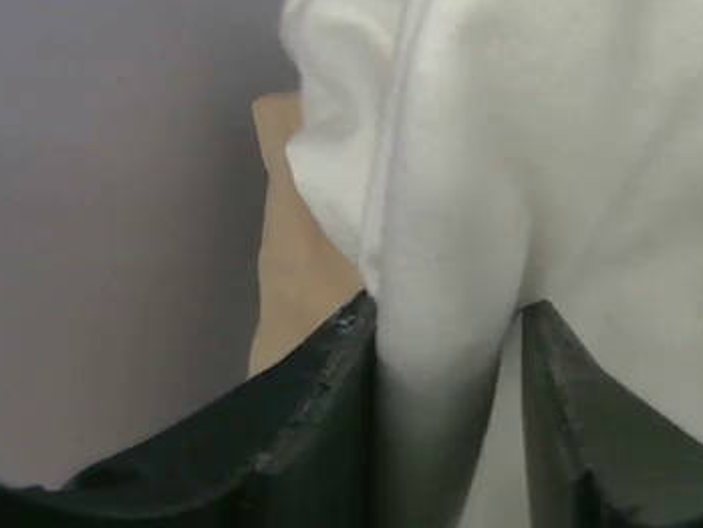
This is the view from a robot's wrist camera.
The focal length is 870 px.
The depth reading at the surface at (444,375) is 12.6 centimeters.
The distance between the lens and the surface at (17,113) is 25.4 centimeters.
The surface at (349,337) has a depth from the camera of 12.2 centimeters.
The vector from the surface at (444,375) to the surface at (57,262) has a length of 18.1 centimeters.
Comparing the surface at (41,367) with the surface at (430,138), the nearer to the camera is the surface at (430,138).
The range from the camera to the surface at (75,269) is 28.3 centimeters.
